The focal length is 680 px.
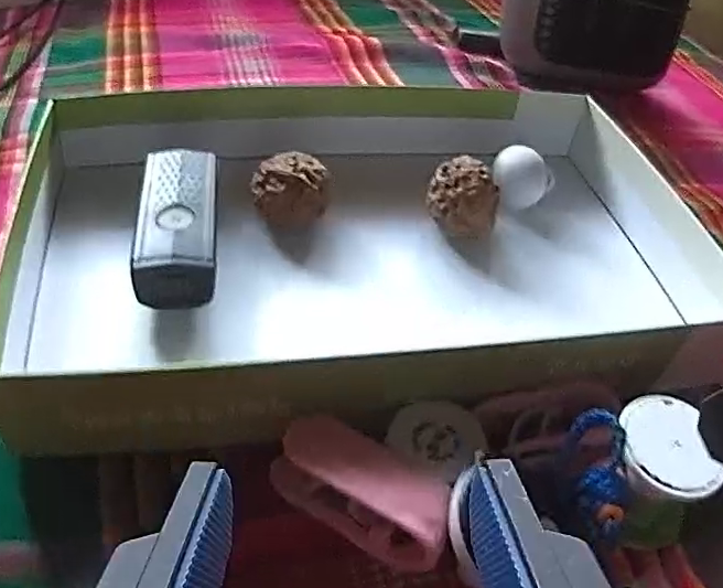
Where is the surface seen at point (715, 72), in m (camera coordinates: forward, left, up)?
(0.481, -0.289, 0.181)

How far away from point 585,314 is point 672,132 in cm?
19.8

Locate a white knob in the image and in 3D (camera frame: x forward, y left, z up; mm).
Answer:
[519, 174], at (268, -64, 48)

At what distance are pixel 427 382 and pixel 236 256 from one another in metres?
0.10

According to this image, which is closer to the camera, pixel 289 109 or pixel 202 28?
pixel 289 109

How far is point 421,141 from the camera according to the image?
0.975ft

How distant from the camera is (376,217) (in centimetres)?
26.5

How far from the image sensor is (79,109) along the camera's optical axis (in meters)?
0.25

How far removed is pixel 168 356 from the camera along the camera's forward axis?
0.20 m

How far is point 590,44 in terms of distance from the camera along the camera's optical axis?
367 mm

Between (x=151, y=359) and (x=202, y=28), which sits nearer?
(x=151, y=359)

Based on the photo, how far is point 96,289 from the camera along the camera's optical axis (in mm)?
219

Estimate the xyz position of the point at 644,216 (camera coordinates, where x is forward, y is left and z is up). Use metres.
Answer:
(0.266, -0.118, 0.032)

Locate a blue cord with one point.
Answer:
[597, 471]

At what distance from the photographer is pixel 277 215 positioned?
244 millimetres

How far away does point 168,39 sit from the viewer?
371 millimetres

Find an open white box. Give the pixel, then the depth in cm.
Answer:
[351,378], 17.1 cm

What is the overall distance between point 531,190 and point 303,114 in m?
0.10

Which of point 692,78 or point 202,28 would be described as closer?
point 202,28

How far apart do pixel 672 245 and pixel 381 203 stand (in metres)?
0.12

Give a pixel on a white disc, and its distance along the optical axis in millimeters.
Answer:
[434, 434], 175 millimeters
